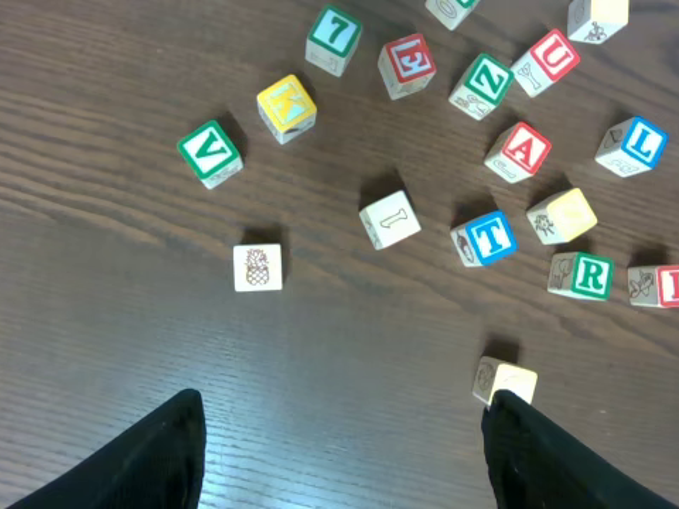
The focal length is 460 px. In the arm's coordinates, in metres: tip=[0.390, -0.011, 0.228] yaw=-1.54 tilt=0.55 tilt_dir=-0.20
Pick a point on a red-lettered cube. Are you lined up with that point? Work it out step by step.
Red-lettered cube: pixel (518, 153)
Going straight down, the gripper lands at: (292, 327)
Error right in the image ≈ 0.155 m
Error up in the image ≈ 0.124 m
Image right, in the arm's axes = (cos(yaw), sin(yaw)) = (cos(-1.54), sin(-1.54)) = (0.031, -1.000)
Image up, in the arm's axes = (-sin(yaw), cos(yaw)) = (1.000, 0.031)
Move = error right · image right + error up · image up = 0.155 · (0.031, -1.000) + 0.124 · (1.000, 0.031) = (0.129, -0.151) m
Target = tip + move = (0.390, -0.011) + (0.129, -0.151) = (0.519, -0.162) m
Distance to move = √(0.129² + (-0.151)²) = 0.199 m
Lined up (within 0.02 m)? 0.199 ≥ 0.02, so no
